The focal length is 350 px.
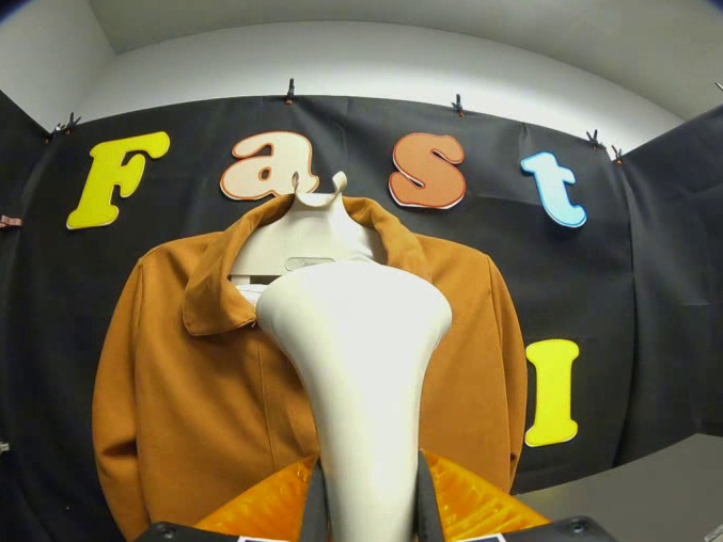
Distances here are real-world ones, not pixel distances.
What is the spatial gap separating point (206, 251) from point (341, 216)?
13.9 cm

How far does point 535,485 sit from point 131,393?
93.6 cm

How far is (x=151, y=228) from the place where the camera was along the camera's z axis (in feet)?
2.231

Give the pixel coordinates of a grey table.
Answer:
(674,505)

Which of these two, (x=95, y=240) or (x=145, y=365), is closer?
(x=145, y=365)

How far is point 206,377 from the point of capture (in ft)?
0.838

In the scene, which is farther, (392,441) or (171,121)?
(171,121)

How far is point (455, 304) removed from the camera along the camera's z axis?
1.037ft

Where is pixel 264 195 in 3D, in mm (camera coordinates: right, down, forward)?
(-218, -198, 753)

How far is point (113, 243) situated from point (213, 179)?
0.289m

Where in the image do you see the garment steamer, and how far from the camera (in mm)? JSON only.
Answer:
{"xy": [365, 409], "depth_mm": 111}

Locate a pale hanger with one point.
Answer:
[301, 237]

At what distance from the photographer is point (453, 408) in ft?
0.893

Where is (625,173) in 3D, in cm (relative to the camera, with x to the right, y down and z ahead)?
(94.0, -44.1, 95.4)

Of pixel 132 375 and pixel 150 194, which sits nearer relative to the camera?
pixel 132 375

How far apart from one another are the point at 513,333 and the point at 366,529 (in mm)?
274

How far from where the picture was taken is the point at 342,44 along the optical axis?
3.512ft

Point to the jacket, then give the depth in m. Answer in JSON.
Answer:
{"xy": [193, 378], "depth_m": 0.252}

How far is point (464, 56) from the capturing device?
3.772 ft

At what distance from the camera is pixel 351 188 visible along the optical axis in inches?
31.79

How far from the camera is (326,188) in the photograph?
0.790m
